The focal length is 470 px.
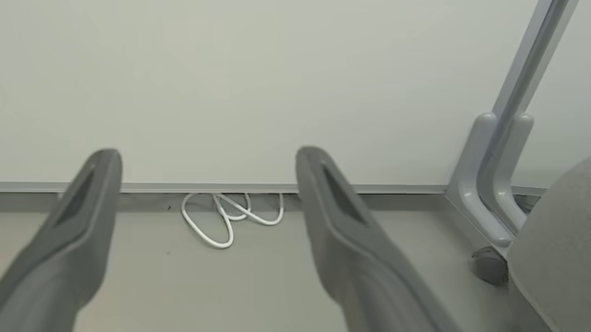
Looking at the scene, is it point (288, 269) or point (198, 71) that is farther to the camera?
point (288, 269)

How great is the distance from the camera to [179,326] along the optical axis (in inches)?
27.10

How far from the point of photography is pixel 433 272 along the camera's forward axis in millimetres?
910

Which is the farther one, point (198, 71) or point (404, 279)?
point (198, 71)

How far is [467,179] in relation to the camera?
3.276 feet

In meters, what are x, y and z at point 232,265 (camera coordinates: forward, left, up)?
(0.816, 0.109, -0.172)

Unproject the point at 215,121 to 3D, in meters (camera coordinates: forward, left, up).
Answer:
(0.785, 0.136, 0.076)

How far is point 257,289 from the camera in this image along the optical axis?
781 millimetres

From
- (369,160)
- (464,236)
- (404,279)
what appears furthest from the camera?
(464,236)

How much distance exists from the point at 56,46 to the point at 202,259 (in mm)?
427

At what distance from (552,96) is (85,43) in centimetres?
85.1

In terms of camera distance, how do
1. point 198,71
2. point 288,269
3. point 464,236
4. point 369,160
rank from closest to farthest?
point 198,71 < point 288,269 < point 369,160 < point 464,236

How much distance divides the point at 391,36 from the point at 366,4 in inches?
3.04

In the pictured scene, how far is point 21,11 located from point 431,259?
82.2 centimetres

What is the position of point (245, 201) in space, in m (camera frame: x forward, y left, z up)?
(0.957, 0.101, -0.072)

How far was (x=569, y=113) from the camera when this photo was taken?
38.64 inches

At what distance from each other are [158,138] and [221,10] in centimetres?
24.6

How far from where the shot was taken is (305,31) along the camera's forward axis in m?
0.733

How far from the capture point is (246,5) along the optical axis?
684mm

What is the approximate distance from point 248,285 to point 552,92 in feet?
2.200

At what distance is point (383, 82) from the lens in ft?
2.714

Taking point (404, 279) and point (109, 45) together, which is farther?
point (109, 45)

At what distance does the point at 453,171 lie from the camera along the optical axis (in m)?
0.994
